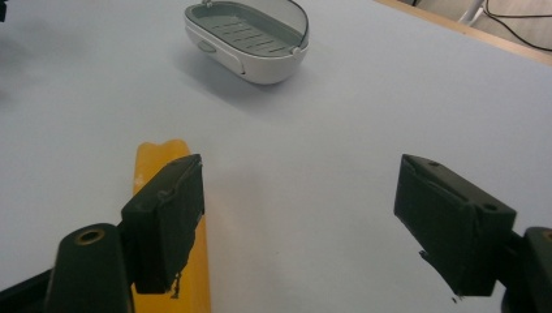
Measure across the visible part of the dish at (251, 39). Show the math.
Real size ≈ 10.8 cm
Edge pixels: (193, 42), (307, 42)
Apparent size = 307 − 193 = 114 px
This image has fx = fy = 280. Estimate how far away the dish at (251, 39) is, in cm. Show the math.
Distance = focal length × real size ÷ apparent size = 280 × 10.8 ÷ 114 = 26.5 cm
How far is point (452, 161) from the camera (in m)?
0.244
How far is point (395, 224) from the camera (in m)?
0.213
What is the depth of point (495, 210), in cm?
6.4
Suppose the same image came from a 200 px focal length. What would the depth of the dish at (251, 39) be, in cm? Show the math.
Distance = focal length × real size ÷ apparent size = 200 × 10.8 ÷ 114 = 18.9 cm
